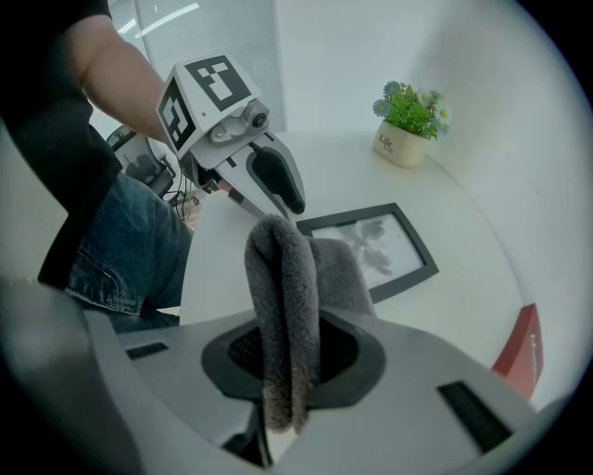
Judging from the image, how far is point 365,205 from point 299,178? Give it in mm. 107
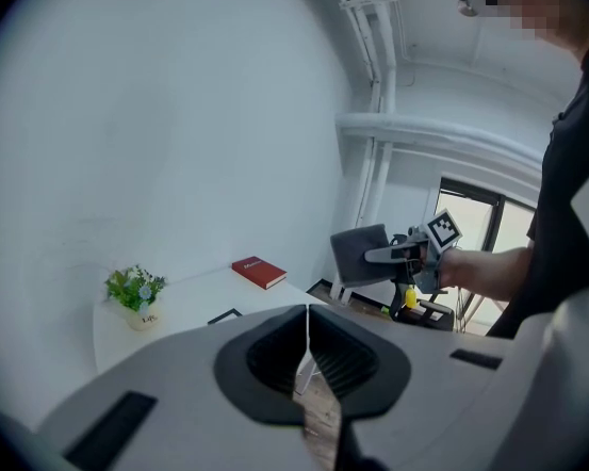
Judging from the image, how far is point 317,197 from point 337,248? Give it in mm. 1211
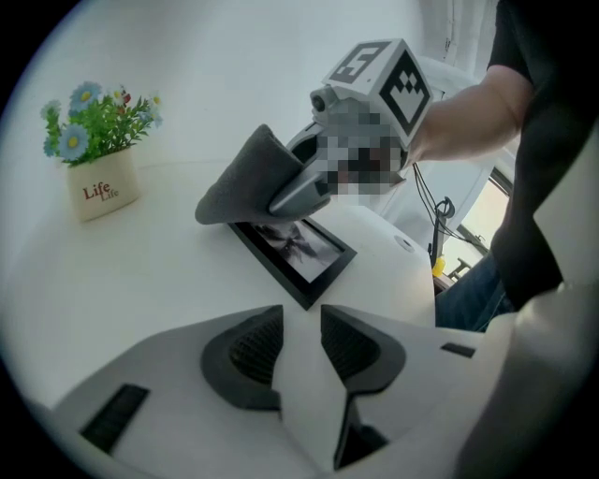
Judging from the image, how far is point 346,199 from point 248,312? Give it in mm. 427
